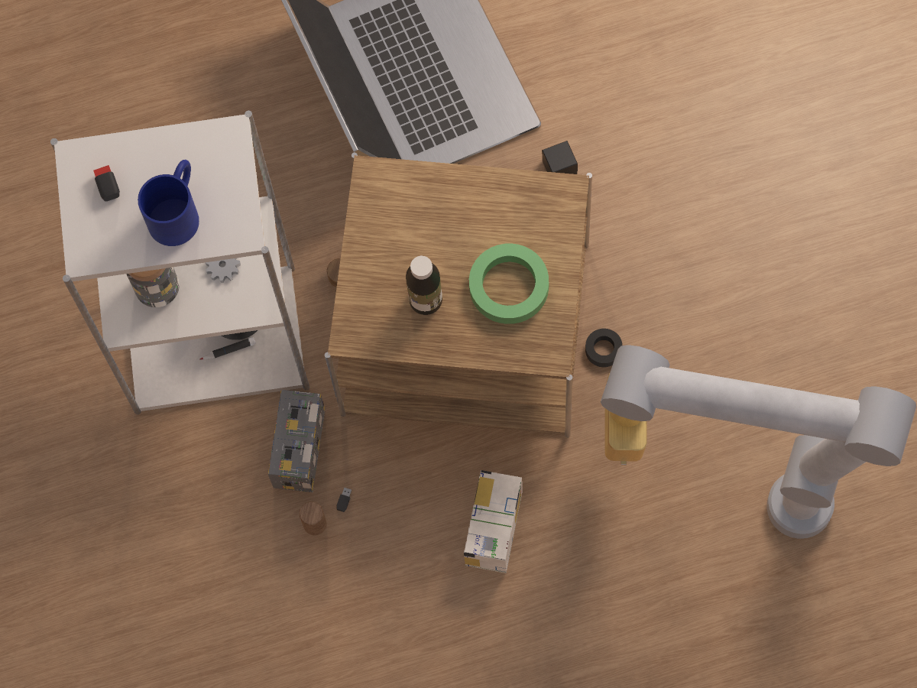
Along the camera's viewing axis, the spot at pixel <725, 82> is 3.75 m out.
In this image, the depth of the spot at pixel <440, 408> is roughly 3.57 m.
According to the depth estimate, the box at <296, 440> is 3.49 m from the camera.
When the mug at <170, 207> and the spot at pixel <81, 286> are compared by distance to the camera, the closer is the mug at <170, 207>.
